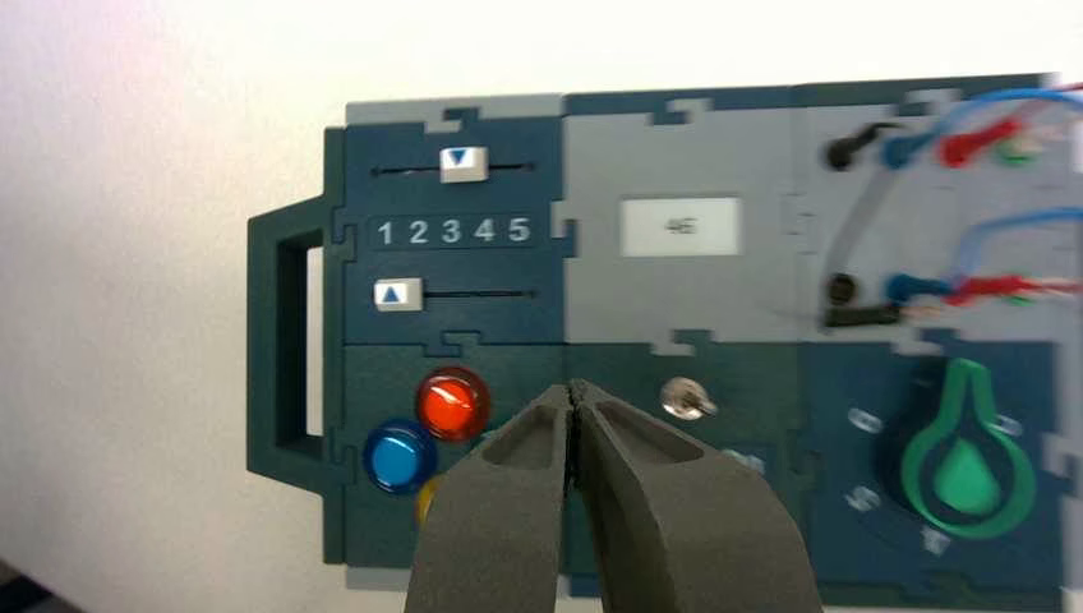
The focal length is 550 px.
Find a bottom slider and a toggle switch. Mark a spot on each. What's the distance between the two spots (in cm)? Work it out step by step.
Bottom slider: pixel (397, 294), depth ≈ 22.8 cm
Toggle switch: pixel (687, 400), depth ≈ 22.6 cm
Gap in the image plane ≈ 12.9 cm
Depth gap = 22.8 − 22.6 = 0.2 cm
Distance = √(gap in the image plane² + depth gap²) = √(12.9² + 0.2²) = 12.9 cm
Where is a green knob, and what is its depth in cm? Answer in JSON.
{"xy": [967, 466], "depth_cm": 19.9}
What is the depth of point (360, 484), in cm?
24.0
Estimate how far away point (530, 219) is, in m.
0.238
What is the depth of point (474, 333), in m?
0.238
